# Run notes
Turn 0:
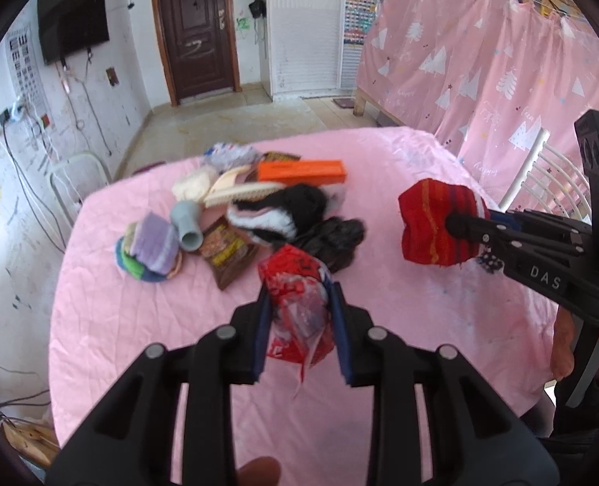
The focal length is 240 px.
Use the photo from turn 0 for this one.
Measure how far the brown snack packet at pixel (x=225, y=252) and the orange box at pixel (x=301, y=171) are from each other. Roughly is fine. 0.11 m
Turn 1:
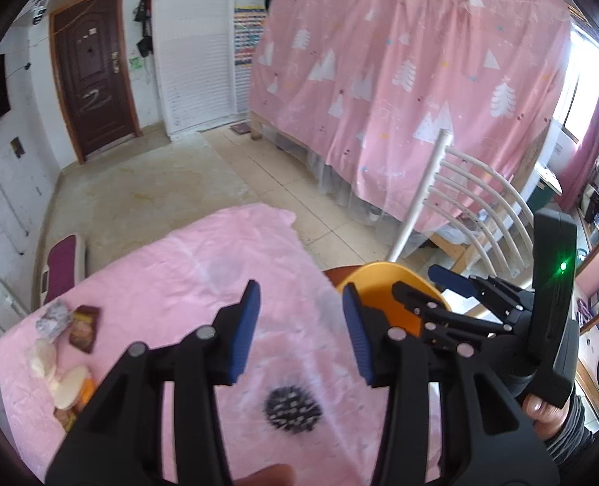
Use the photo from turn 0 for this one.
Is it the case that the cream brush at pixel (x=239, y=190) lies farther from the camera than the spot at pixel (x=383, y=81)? nope
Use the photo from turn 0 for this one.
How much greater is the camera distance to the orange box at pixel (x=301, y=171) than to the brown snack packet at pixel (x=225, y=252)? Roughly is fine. 0.05 m
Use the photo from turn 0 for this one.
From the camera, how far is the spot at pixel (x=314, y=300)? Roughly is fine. 0.11 m
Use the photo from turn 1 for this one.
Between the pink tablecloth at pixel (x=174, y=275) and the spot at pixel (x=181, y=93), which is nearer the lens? the pink tablecloth at pixel (x=174, y=275)
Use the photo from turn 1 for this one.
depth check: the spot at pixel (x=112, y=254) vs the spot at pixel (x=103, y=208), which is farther the spot at pixel (x=103, y=208)
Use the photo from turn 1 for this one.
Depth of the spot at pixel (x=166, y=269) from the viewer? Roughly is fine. 0.25 m
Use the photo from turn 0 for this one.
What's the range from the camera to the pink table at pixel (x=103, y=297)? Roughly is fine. 0.17 m
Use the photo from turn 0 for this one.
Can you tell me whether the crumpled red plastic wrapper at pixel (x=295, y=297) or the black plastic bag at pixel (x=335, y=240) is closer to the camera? the crumpled red plastic wrapper
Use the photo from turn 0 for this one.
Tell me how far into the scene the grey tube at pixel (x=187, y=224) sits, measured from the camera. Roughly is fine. 0.18 m
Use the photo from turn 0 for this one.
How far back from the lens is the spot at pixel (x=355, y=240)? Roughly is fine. 0.18 m
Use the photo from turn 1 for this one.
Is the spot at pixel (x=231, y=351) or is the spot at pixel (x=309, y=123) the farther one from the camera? the spot at pixel (x=309, y=123)
